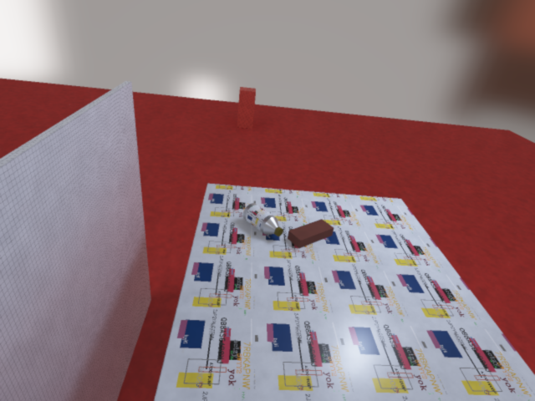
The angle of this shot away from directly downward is 60°.
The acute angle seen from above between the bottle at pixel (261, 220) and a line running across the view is 47°.
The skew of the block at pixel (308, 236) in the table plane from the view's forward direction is 50°.
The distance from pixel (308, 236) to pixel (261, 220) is 0.165m.
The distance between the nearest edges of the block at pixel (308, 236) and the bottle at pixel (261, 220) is 0.020m.
